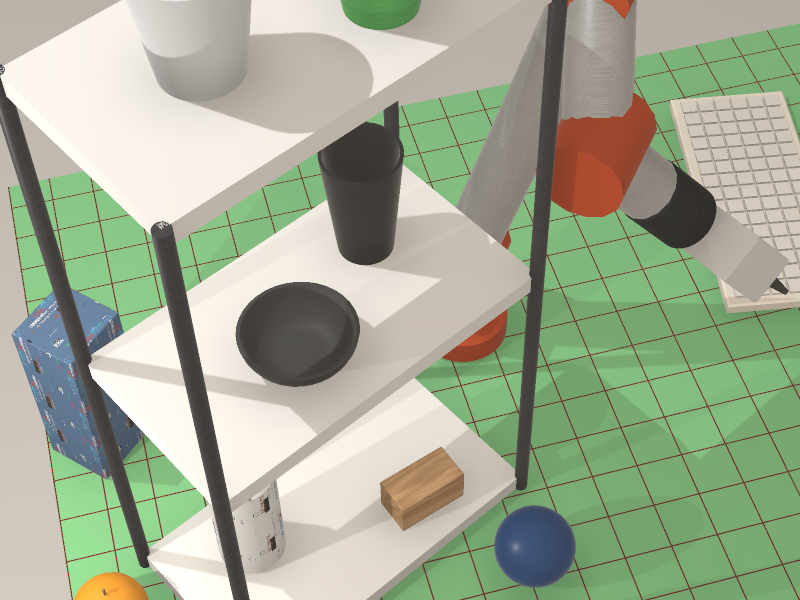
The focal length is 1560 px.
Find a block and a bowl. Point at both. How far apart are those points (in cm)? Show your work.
Block: pixel (422, 488), depth ~ 142.4 cm
Bowl: pixel (298, 333), depth ~ 120.1 cm
Gap across the image ~ 17.6 cm
Depth gap = 142.4 - 120.1 = 22.3 cm
Straight-line distance = sqrt(gap across the image**2 + depth gap**2) = sqrt(17.6**2 + 22.3**2) = 28.4 cm
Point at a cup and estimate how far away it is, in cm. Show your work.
Position in the image: (363, 202)
Edges: (328, 202), (400, 186)
Span in the image = sqrt((400 - 328)**2 + (202 - 186)**2) = 74 px
Physical span ~ 5.7 cm
Depth = focal length * physical span / span in the image = 1560 * 5.7 / 74 = 120.2 cm
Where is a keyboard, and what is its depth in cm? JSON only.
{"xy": [748, 176], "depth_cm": 170.4}
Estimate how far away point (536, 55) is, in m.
1.241
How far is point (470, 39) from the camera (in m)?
0.972
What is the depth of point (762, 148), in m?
1.732
